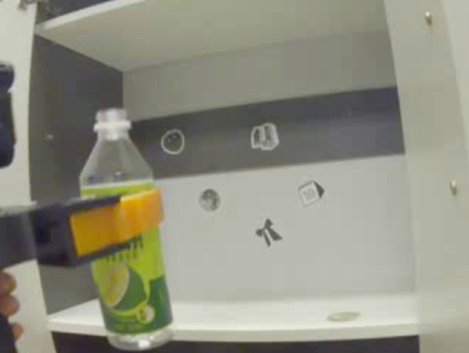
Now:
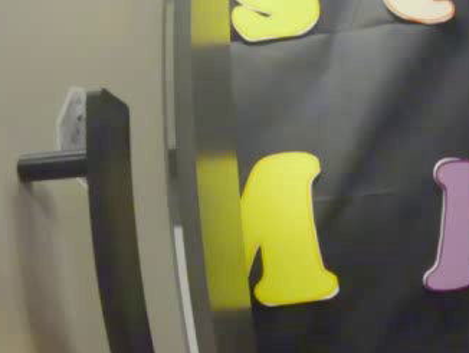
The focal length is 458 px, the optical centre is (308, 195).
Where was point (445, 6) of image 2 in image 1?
out of view
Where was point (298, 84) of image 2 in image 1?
hidden
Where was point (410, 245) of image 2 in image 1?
out of view
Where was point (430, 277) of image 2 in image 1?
out of view
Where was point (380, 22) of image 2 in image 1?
out of view
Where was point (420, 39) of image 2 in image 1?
out of view
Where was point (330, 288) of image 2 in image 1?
out of view
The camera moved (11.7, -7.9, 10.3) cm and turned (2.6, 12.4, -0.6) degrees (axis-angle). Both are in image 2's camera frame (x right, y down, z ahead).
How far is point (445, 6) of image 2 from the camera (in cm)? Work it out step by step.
In image 1: out of view, so can't triangulate
Depth by eye ≈ 86.8 cm
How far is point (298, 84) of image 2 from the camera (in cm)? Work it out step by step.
In image 1: hidden, so can't triangulate
Depth by eye ≈ 84.6 cm
